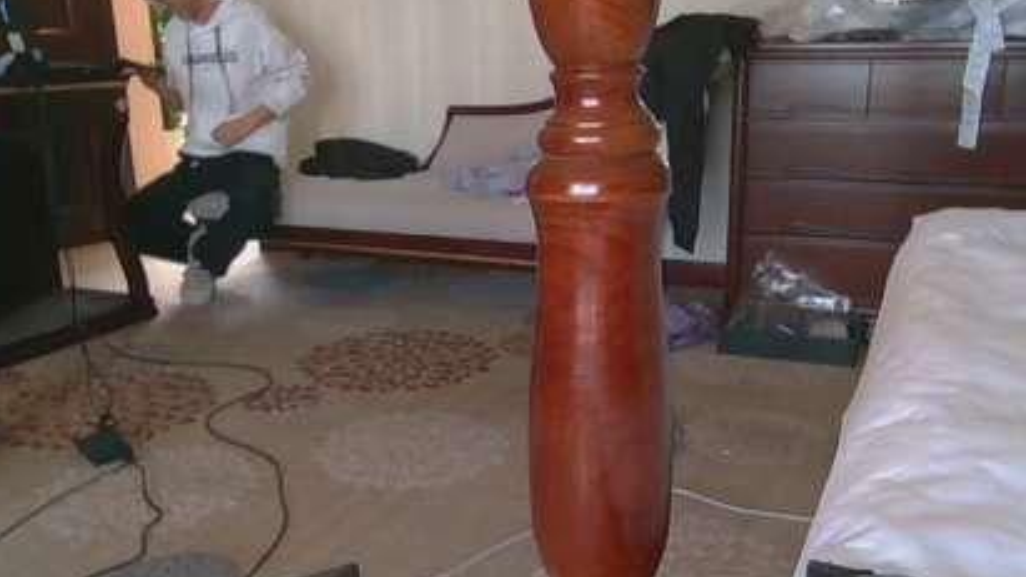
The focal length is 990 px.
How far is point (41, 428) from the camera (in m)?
2.419
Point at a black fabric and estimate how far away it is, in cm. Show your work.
Position in the image: (338, 156)
Edges: (308, 158), (415, 158)
Span in the image = 415 - 308 = 107 px
Real span ≈ 42.7 cm
Depth = focal length × real span / span in the image = 990 × 42.7 / 107 = 395.1 cm
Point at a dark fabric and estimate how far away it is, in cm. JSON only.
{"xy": [687, 46], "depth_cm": 274.2}
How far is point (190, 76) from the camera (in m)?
3.427
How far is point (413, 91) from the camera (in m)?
3.966
